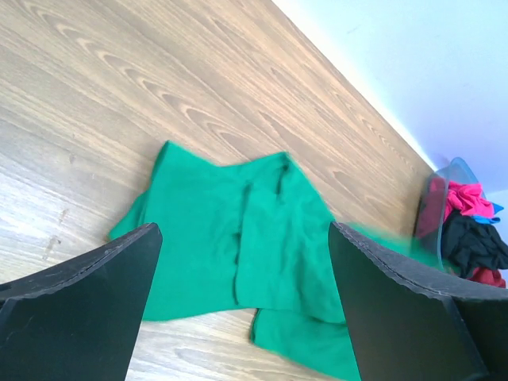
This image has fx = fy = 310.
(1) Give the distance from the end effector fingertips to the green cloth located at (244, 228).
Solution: About 288 millimeters.
